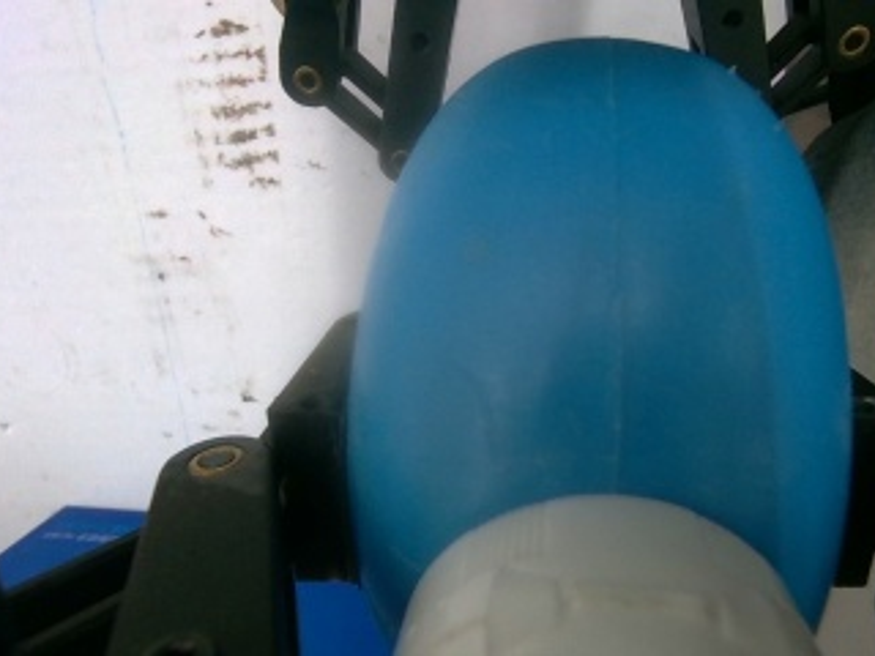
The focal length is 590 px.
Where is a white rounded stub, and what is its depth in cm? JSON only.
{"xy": [591, 575], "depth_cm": 5.0}
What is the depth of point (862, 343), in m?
0.383
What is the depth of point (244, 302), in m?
0.299
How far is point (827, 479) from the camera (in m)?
0.067
